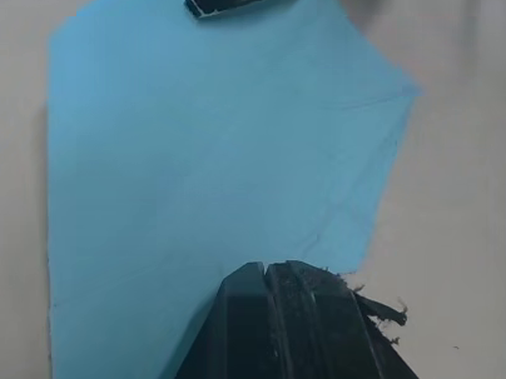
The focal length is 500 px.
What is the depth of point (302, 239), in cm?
10.6
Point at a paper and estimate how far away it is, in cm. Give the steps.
Pixel: (221, 143)
Edge pixels: (49, 237), (369, 234)
Size in pixels = √((369 − 49)² + (237 − 234)²) = 320 px
Actual size ≈ 6.8 cm
Depth = focal length × actual size ÷ size in pixels = 500 × 6.8 ÷ 320 = 10.6 cm
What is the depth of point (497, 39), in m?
0.178
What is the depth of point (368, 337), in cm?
6.6
